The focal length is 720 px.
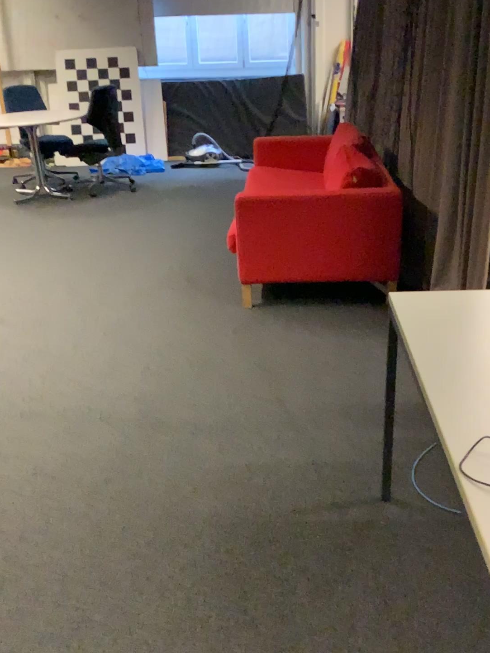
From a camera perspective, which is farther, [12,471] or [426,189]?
[426,189]

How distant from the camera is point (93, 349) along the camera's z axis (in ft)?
11.7

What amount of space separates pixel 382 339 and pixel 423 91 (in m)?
1.33

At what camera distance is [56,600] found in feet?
6.62

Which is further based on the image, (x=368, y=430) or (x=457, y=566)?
(x=368, y=430)

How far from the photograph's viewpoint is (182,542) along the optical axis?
7.27 feet

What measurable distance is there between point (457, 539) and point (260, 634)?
2.28 ft

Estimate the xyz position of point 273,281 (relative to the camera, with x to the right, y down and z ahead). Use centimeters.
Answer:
(16, -25, 398)

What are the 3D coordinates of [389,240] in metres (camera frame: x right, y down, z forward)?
(0.78, -0.47, 3.86)

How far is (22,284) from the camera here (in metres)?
4.50

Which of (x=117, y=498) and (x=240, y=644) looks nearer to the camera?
(x=240, y=644)

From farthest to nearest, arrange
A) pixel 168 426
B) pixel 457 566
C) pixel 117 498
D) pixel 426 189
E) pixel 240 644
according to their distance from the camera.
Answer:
pixel 426 189 → pixel 168 426 → pixel 117 498 → pixel 457 566 → pixel 240 644

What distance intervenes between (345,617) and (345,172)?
288cm

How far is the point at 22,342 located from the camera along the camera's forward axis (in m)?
3.68

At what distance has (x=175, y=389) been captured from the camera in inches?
124

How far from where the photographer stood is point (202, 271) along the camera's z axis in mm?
4670

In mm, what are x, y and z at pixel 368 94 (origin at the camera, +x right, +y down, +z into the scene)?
(714, -1335, 4112)

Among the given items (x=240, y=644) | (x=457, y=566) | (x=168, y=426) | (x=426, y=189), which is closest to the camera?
(x=240, y=644)

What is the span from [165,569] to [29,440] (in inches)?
37.6

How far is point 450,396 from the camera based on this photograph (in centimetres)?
151

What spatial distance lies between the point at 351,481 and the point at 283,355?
1036mm

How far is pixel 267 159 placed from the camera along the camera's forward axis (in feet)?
15.6

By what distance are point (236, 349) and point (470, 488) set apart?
2337mm
